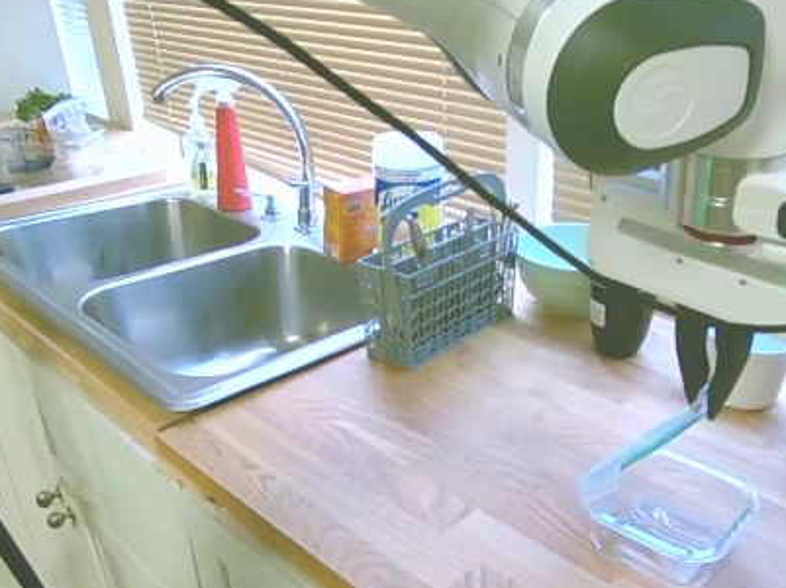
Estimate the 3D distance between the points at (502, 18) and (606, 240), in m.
0.188
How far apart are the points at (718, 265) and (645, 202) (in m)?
0.062
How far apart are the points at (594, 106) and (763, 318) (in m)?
0.203
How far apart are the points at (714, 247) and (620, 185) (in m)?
0.074
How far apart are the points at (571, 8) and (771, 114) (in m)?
0.125
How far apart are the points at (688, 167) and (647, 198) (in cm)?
6.4
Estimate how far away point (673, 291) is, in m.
0.518
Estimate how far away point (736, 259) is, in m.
0.473
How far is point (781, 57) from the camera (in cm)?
37.1
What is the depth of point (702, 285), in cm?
49.8
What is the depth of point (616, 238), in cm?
52.8
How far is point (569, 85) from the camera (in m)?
0.344
